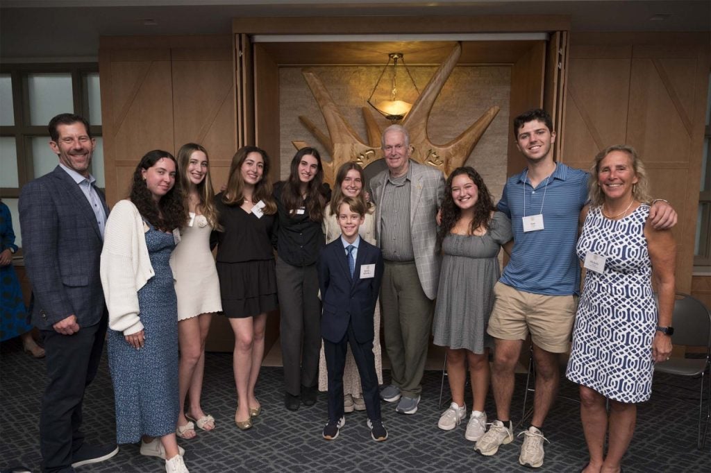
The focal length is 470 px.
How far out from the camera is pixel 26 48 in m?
4.90

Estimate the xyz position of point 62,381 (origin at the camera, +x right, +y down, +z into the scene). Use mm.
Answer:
(-1466, 724, 2369)

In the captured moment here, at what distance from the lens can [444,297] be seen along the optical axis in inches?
115

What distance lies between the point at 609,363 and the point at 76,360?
261cm

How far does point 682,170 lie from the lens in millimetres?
4285

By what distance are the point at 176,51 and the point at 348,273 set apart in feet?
9.76

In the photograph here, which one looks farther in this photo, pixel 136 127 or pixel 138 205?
pixel 136 127

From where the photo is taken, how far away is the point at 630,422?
7.66 feet

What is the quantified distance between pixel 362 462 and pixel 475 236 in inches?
56.8

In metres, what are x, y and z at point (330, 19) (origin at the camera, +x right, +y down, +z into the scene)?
(-0.20, -1.74, 3.79)

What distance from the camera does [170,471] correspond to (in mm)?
2467

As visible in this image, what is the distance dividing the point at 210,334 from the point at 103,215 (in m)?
2.27

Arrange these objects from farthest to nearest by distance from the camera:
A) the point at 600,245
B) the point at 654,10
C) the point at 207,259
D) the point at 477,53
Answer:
the point at 477,53
the point at 654,10
the point at 207,259
the point at 600,245

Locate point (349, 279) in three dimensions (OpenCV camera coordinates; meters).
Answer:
(-0.03, 0.26, 2.81)

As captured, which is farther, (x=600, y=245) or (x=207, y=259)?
(x=207, y=259)

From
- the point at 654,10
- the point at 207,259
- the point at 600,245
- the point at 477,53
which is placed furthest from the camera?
the point at 477,53

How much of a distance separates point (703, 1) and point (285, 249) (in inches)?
142

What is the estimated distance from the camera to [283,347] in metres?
3.24

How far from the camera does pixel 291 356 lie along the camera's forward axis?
10.6 feet

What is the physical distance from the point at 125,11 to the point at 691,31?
479 cm

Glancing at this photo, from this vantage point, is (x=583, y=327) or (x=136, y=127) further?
(x=136, y=127)

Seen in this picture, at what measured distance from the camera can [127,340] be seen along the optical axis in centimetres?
232

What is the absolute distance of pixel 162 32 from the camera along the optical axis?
4.31 m
